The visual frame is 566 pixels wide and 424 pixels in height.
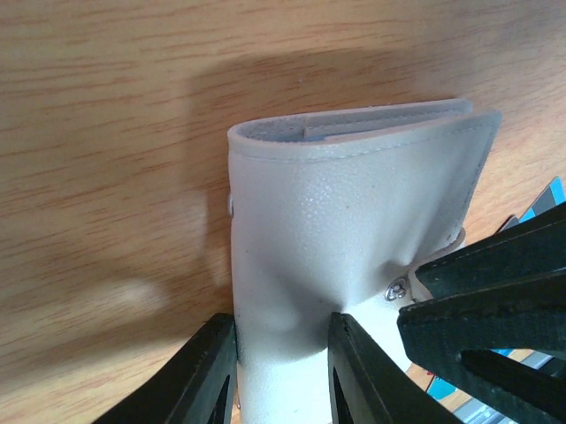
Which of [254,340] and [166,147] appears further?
[254,340]

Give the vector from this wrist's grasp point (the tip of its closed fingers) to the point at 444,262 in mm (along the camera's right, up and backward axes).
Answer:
(46, 19, -3)

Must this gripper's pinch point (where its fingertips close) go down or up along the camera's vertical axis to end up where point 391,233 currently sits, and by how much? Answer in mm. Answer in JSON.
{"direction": "up", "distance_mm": 28}

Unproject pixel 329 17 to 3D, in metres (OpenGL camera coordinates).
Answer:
(0.010, 0.040, -0.072)

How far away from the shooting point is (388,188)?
77mm

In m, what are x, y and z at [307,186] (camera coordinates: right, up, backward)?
(0.005, 0.004, -0.067)

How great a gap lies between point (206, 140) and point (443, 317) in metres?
0.065

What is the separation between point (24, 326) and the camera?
71mm

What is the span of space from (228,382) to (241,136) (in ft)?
0.212

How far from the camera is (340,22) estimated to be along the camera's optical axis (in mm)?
73

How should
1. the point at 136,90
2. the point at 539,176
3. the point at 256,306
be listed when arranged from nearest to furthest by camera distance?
the point at 136,90 < the point at 256,306 < the point at 539,176

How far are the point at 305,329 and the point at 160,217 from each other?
4.5 cm

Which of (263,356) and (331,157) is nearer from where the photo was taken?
(331,157)

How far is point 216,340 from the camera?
0.077m

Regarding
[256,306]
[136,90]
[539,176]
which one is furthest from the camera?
[539,176]

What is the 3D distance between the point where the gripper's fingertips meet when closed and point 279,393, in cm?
2.0

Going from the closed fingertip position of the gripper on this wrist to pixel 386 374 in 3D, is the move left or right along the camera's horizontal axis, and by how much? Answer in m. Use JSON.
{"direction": "right", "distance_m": 0.018}

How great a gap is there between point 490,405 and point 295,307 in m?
0.050

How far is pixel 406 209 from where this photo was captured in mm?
86

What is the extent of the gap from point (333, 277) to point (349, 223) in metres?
0.015

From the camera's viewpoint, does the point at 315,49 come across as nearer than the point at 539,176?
Yes

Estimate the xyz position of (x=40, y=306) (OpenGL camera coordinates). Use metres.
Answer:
(-0.050, -0.020, -0.071)

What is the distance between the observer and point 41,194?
0.062m

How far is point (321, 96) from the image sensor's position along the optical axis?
80 millimetres

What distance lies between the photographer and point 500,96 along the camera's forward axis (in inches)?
4.39

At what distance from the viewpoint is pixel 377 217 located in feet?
0.264

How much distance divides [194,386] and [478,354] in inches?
2.62
